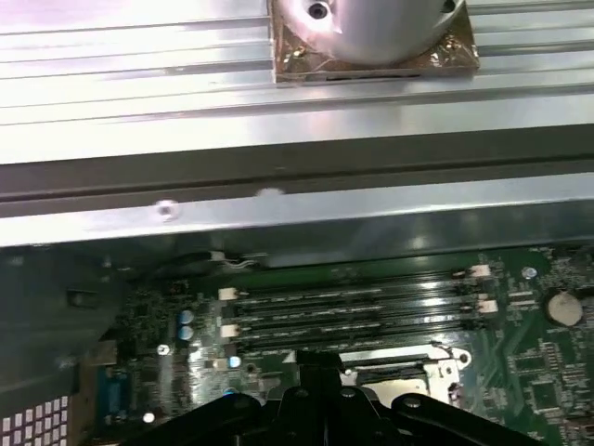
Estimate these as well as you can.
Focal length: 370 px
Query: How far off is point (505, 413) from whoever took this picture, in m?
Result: 0.214 m
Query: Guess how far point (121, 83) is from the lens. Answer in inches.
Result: 10.9 in
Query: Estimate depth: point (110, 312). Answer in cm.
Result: 17.7 cm
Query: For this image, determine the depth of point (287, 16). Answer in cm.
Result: 27.6 cm
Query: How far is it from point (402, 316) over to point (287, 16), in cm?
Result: 23.2 cm
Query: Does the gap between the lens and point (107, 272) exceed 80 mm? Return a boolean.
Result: True
